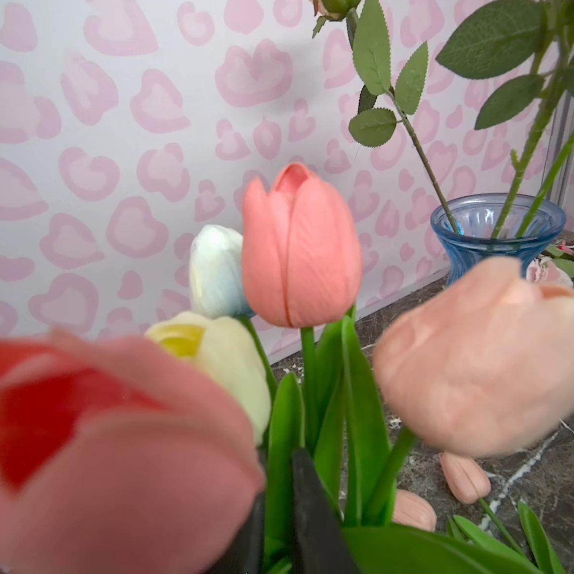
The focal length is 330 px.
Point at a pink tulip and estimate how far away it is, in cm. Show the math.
Pixel: (302, 260)
Opposite edges: (243, 245), (359, 245)
Apparent size = 359 - 243 = 116 px
True size: about 3.1 cm
Distance = focal length * true size / apparent size = 330 * 3.1 / 116 = 8.8 cm
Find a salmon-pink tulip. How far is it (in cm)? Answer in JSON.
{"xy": [489, 362], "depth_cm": 6.5}
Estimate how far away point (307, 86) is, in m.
0.435
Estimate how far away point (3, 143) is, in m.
0.330
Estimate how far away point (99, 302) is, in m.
0.419
